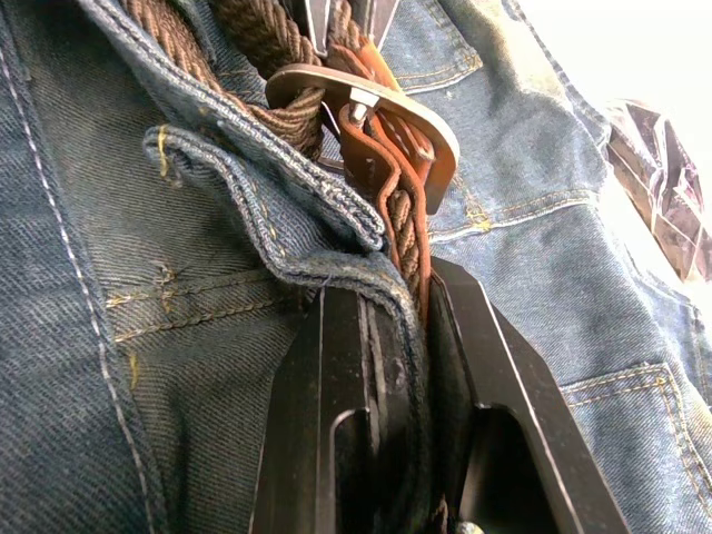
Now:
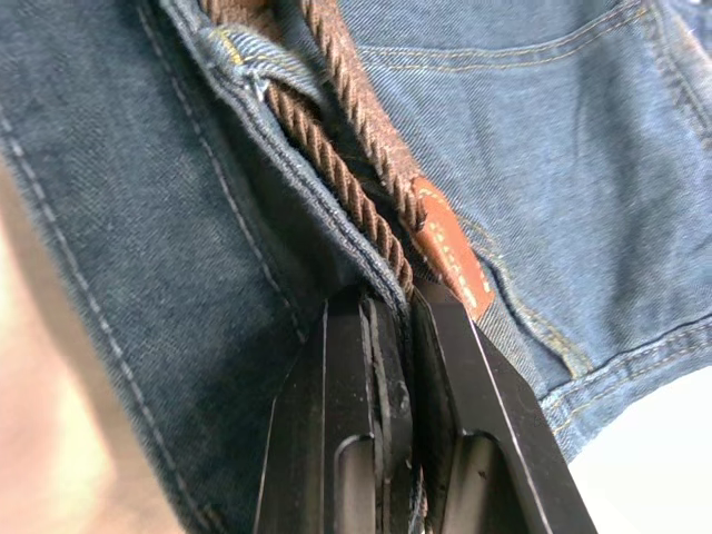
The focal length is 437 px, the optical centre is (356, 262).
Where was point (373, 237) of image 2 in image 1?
moved
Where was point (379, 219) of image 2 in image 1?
moved
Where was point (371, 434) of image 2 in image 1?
on the gripper
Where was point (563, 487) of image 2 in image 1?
on the gripper
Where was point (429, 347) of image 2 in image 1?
on the gripper
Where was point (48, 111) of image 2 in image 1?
out of view
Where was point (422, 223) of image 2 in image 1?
moved
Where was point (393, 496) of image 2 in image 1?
on the gripper
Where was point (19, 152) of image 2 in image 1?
out of view
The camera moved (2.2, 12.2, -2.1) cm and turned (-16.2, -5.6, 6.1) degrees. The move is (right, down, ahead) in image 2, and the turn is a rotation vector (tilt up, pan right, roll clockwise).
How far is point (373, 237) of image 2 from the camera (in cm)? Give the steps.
Match in image 1: it moved, so can't triangulate
Depth ≈ 8.4 cm
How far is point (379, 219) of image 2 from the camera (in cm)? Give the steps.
Match in image 1: it moved, so can't triangulate
Depth ≈ 8.5 cm
